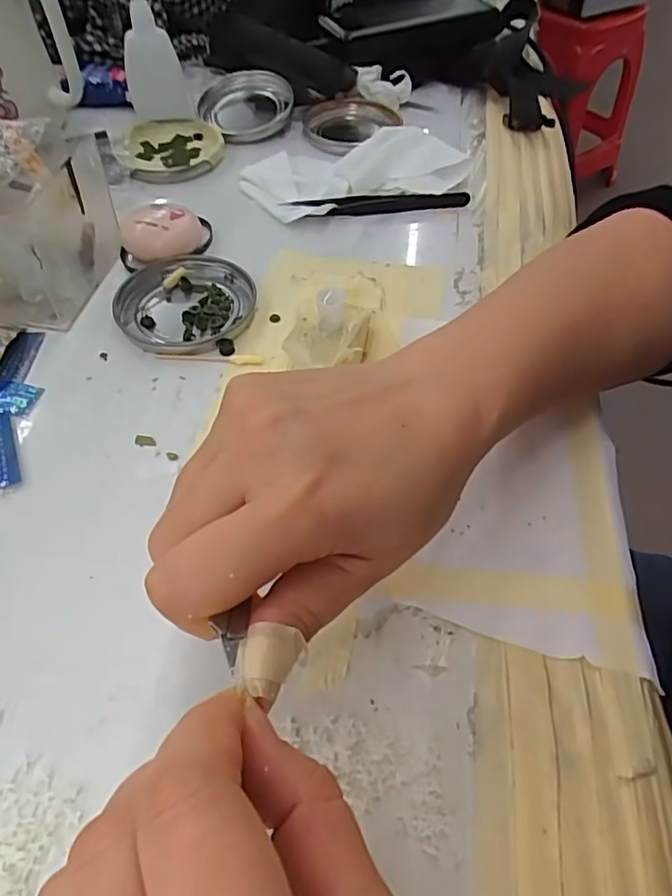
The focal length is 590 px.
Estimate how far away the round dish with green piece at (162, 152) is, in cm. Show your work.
Edges: (113, 154), (225, 149)
Real span ~ 8.5 cm
Span in the image = sqrt((225 - 113)**2 + (154 - 149)**2) = 112 px
Distance from the camera = focal length * real span / span in the image = 590 * 8.5 / 112 = 44.8 cm
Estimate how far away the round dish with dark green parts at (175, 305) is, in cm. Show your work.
Edges: (111, 305), (256, 305)
Real span ~ 8.4 cm
Span in the image = 256 - 111 = 145 px
Distance from the camera = focal length * real span / span in the image = 590 * 8.4 / 145 = 34.2 cm
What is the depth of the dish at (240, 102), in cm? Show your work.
Edges: (196, 107), (293, 107)
Real span ~ 7.9 cm
Span in the image = 293 - 196 = 97 px
Distance from the camera = focal length * real span / span in the image = 590 * 7.9 / 97 = 48.1 cm
